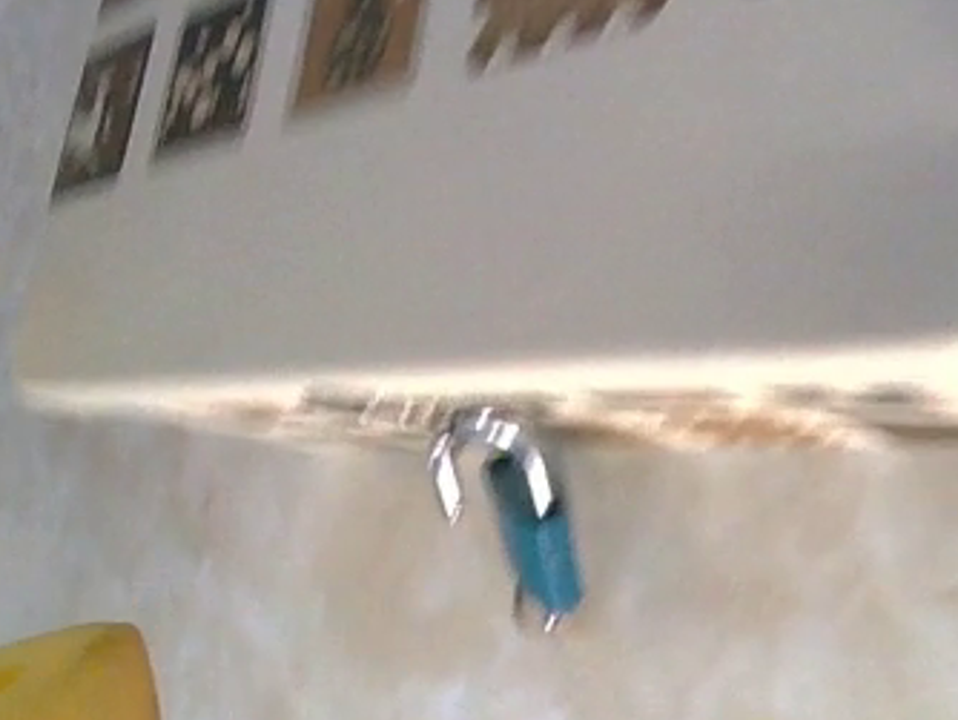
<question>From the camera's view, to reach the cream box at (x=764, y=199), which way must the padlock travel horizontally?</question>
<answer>right</answer>
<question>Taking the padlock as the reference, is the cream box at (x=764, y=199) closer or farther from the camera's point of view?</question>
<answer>closer</answer>
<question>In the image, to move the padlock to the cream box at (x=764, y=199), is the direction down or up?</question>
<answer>up</answer>
